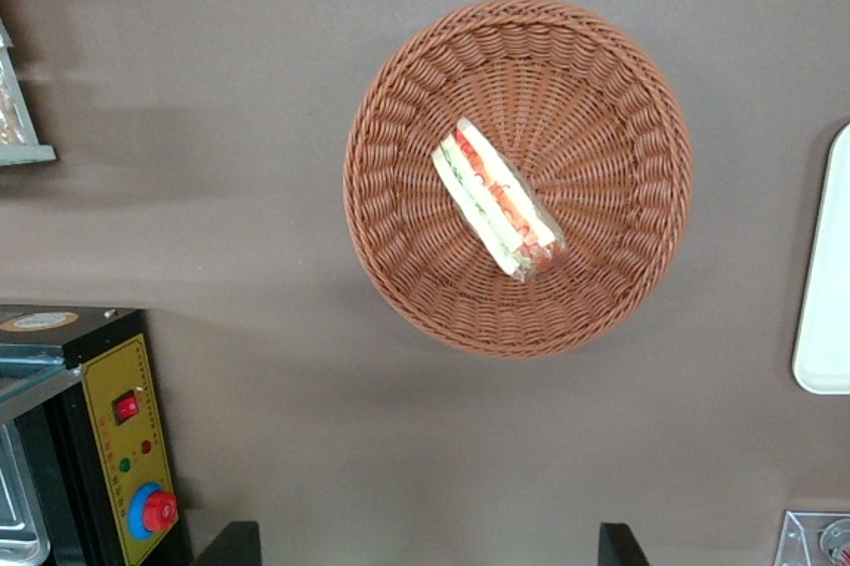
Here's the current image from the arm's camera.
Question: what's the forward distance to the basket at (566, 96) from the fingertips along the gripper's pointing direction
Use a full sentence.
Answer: The approach depth from the fingertips to the basket at (566, 96) is about 37.1 cm.

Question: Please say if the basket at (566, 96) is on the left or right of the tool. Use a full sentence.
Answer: With the gripper as reference, the basket at (566, 96) sits to the right.

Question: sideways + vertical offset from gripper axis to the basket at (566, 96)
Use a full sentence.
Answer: To center the basket at (566, 96) on the tool axis, the gripper moves 9.2 cm to the right and 21.1 cm up.

